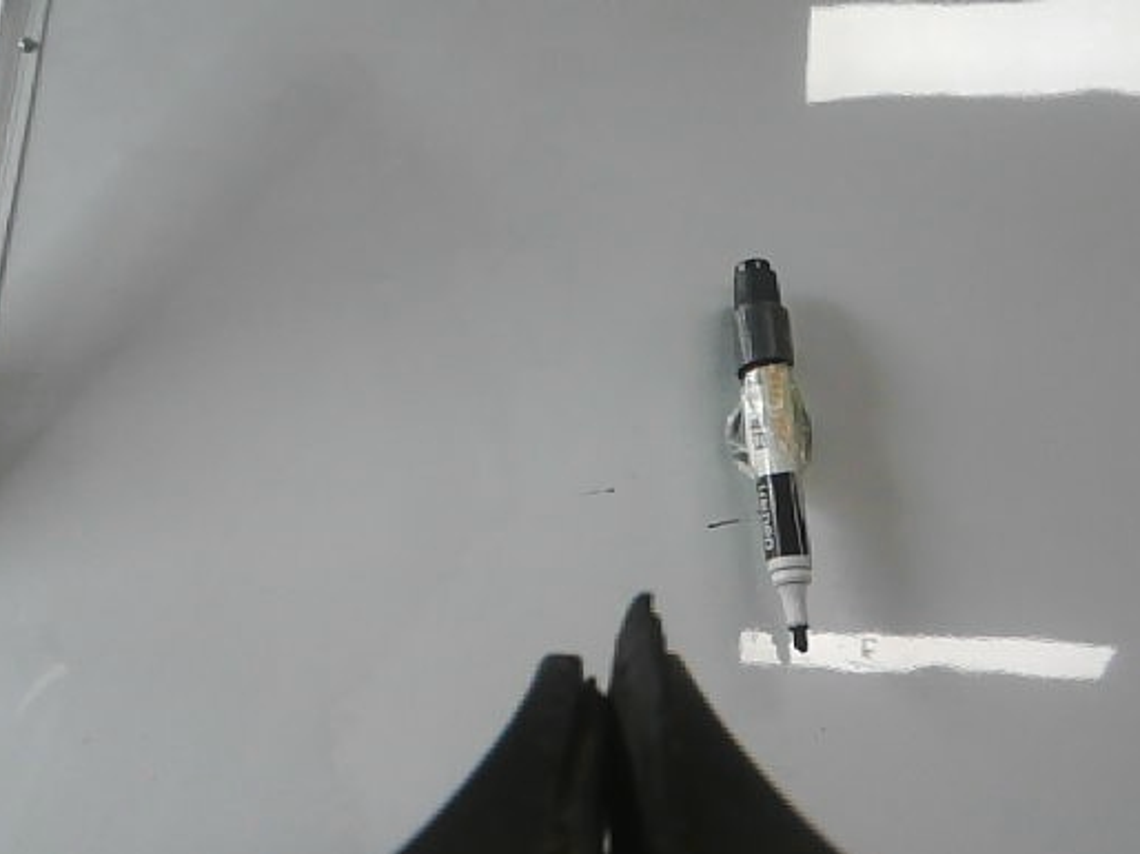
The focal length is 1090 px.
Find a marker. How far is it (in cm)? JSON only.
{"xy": [775, 415], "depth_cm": 36.8}
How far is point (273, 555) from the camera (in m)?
0.39
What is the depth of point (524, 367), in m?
0.40
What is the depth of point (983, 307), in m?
0.40
